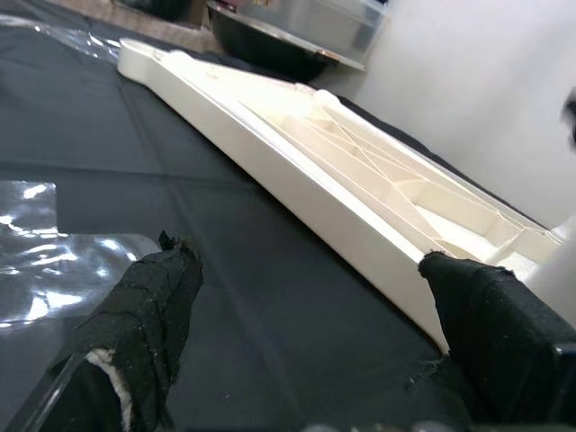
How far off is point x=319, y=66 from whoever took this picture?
32.8 inches
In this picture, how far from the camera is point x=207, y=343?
5.7 inches
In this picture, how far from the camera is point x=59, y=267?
5.8 inches
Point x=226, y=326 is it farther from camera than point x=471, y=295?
Yes
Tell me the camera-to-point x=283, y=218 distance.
10.3 inches
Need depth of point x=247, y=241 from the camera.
8.6 inches
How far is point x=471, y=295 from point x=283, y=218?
7.3 inches
